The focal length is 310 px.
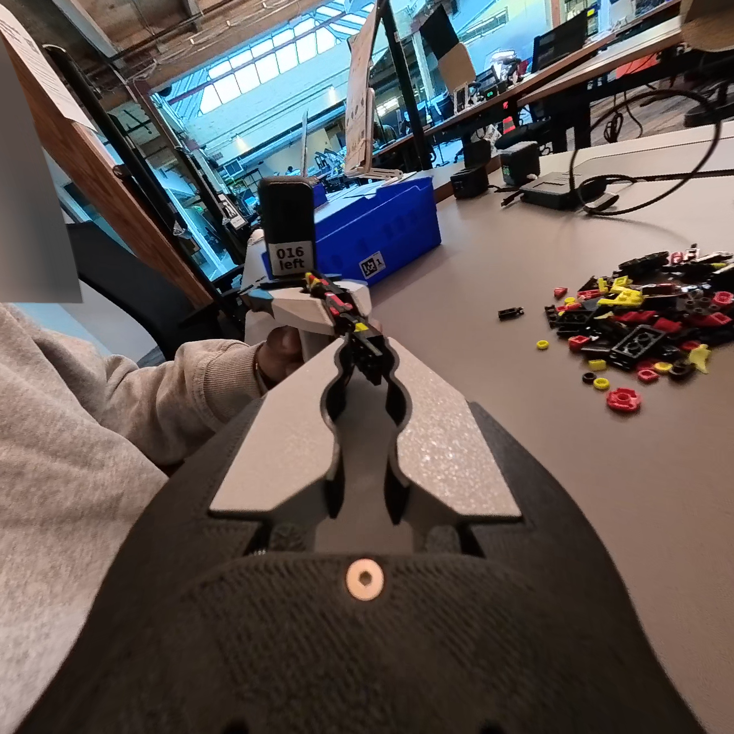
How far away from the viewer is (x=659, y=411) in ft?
0.561

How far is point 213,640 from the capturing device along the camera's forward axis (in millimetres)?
43

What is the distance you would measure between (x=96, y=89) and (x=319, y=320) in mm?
6470

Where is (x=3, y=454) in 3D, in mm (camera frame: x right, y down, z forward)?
(-217, 52, 183)

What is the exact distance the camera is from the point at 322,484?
0.069 meters

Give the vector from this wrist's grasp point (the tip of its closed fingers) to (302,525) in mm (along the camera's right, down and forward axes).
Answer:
(-15, 50, -83)

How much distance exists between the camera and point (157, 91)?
179.89 inches

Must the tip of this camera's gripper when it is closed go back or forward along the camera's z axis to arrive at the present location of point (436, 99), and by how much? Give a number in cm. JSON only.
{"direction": "forward", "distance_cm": 464.3}

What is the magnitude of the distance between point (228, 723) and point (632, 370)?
9.78 inches

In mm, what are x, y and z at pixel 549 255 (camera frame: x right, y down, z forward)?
(207, -127, 350)

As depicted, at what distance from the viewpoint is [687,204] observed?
312mm

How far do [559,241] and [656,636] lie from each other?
0.373 m

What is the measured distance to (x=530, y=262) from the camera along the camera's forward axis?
35.5 cm

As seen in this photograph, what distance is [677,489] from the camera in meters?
0.141

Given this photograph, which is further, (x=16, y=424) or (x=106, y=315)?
(x=106, y=315)

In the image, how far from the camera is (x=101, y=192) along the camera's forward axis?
4.745 ft

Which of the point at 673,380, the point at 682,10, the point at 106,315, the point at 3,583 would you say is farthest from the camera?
the point at 106,315

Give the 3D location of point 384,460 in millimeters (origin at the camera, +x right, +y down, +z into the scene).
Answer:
(13, 68, 224)

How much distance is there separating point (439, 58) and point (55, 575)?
3.196 m

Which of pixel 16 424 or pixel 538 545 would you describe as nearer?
pixel 538 545

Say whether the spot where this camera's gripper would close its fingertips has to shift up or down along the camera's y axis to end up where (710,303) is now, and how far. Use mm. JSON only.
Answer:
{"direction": "up", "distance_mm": 26}

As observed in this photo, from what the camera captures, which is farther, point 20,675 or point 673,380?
point 673,380

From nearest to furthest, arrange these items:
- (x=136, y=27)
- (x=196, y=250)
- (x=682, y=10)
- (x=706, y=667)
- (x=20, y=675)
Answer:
(x=706, y=667), (x=20, y=675), (x=682, y=10), (x=196, y=250), (x=136, y=27)

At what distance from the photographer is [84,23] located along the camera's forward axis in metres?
3.325

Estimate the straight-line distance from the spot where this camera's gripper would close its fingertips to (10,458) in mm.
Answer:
227

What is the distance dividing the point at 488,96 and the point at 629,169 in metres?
2.221
